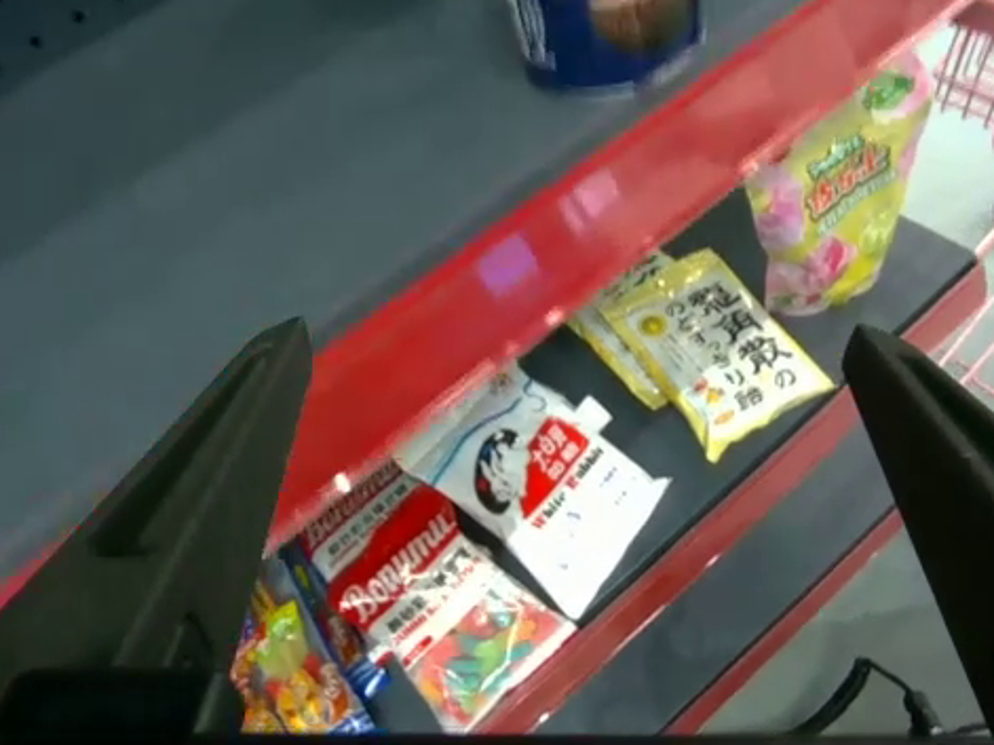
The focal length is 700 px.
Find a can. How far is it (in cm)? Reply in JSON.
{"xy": [604, 34], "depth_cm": 22.0}
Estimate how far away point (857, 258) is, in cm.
62.2
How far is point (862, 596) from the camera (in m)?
0.991
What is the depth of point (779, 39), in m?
0.242
